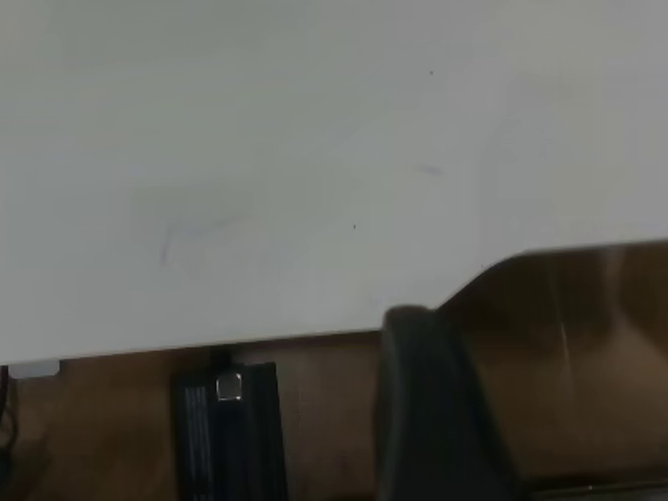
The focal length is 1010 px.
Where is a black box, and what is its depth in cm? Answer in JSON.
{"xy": [225, 452], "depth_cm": 117.4}
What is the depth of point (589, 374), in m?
1.25
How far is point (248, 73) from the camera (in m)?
0.41
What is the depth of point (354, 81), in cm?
41.0
